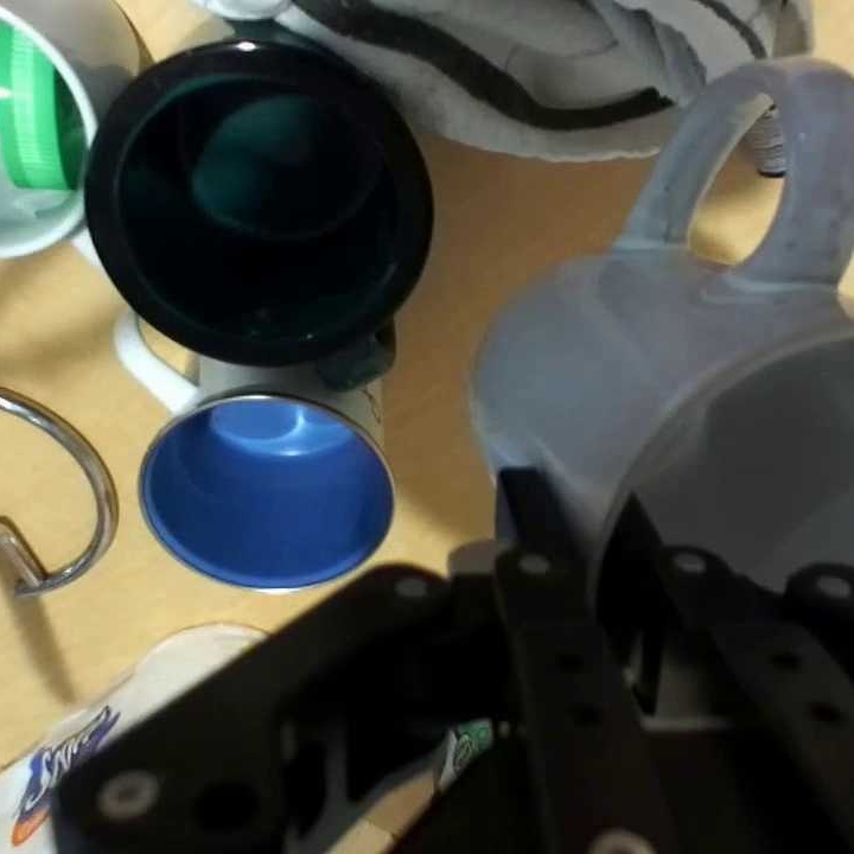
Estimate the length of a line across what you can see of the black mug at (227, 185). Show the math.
Actual size: about 9.6 cm
Endpoints: (93, 140), (426, 254)
Size in the image = sqrt((426 - 93)^2 + (254 - 140)^2) = 352 px
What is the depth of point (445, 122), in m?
0.27
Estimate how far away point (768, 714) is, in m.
0.09
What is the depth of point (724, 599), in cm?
11.7
